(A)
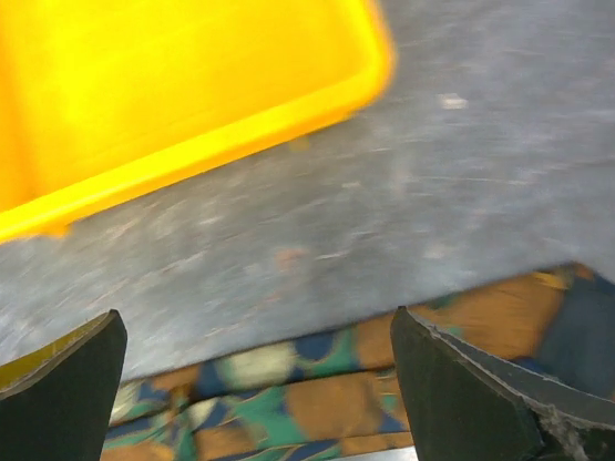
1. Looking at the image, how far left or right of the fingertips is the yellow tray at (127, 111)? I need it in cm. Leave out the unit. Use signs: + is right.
-8.1
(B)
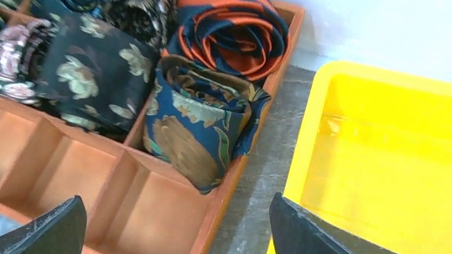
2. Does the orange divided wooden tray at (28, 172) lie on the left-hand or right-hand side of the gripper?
left
